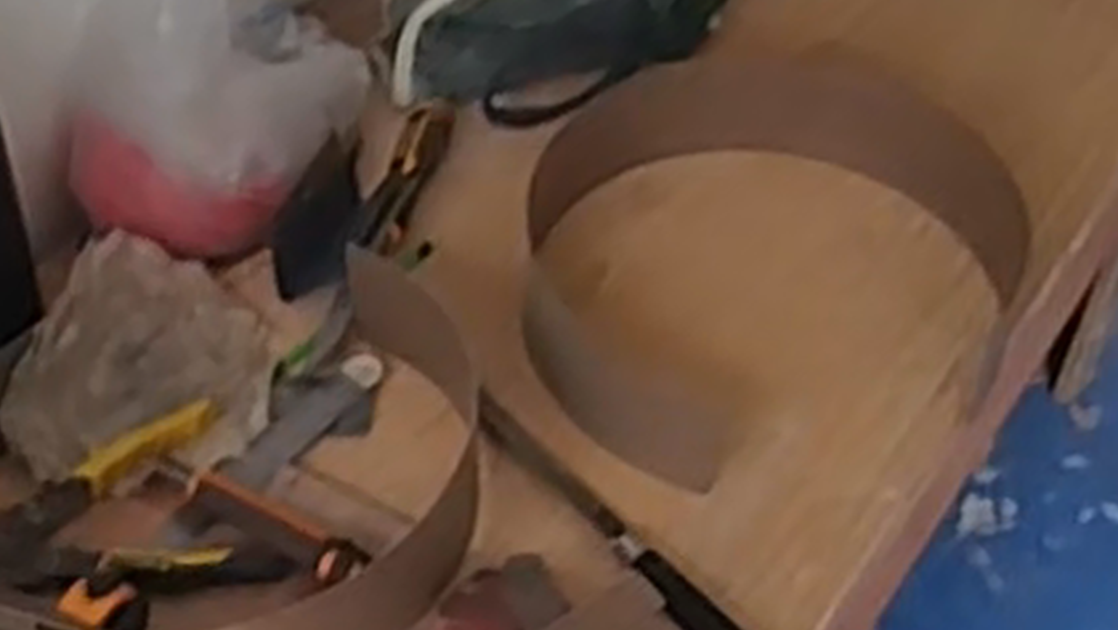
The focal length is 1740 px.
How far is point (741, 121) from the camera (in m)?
1.15
